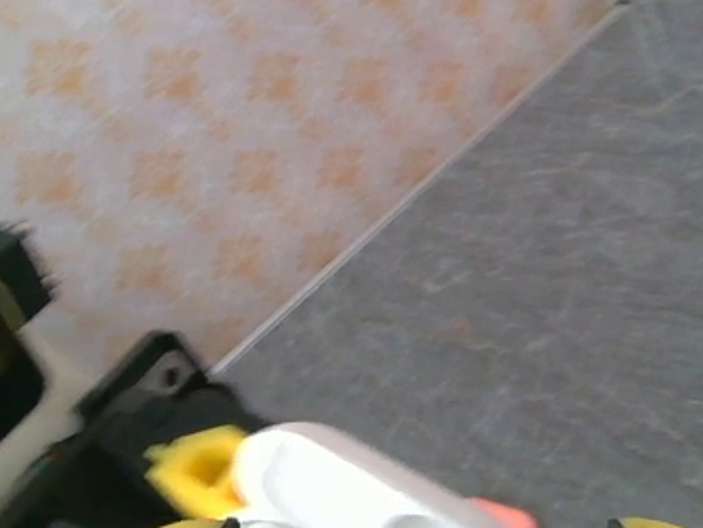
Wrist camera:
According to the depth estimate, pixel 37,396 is 18 cm from the camera.
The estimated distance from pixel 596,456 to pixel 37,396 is 38 cm.
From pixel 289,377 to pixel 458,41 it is 40 cm.
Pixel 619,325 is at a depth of 52 cm.
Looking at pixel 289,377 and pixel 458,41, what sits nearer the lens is pixel 289,377.
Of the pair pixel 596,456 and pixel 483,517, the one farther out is pixel 596,456.
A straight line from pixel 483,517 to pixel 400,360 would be 49 cm long.
